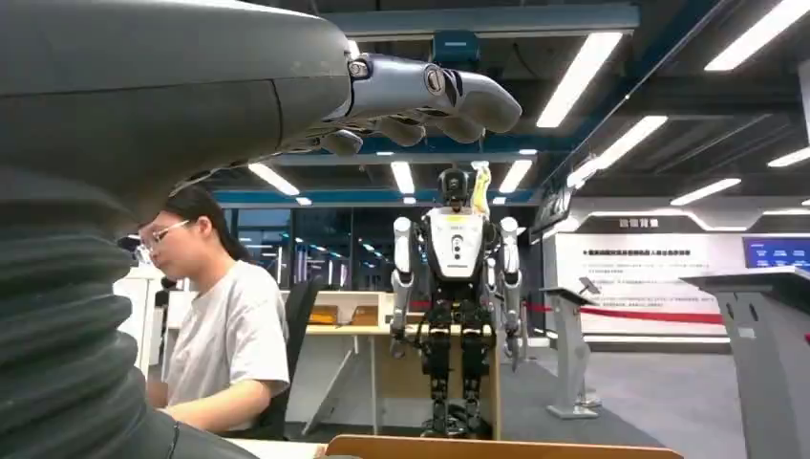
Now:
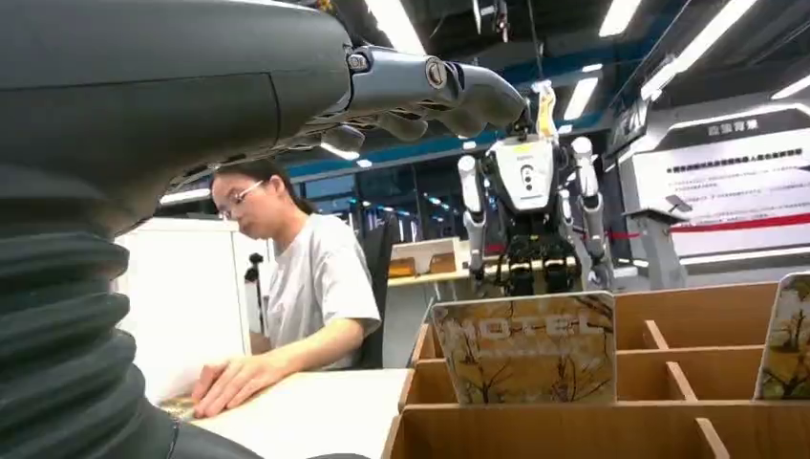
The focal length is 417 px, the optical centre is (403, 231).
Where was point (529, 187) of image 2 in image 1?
[457, 257]
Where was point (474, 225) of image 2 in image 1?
[401, 285]
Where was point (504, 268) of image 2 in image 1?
[424, 330]
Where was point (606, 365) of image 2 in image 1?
out of view
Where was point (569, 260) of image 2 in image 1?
[486, 330]
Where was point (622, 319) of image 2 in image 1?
out of view
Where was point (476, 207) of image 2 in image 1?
[405, 268]
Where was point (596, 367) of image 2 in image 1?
out of view
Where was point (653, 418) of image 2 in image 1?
out of view
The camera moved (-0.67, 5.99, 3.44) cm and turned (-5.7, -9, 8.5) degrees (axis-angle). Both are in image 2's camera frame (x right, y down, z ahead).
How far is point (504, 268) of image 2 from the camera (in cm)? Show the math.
Match in image 1: (424, 330)
Lens distortion: small
Without the rotation = (424, 330) rotated by (5.7, 9, -8.5) degrees = (501, 280)
Disparity in y = 280 - 268 = 12 px
Pixels from centre = 280 - 231 = 49 px
Depth = (focal length * move down - pixels from centre * move ahead) / disparity = (417 * 5.99 - 49 * 3.44) / 12 = (2497.83 - 168.56) / 12 = 2329.27 / 12 = 194.1 cm
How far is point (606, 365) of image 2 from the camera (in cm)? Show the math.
Match in image 1: out of view, so can't triangulate
Depth ≈ 11.9 cm
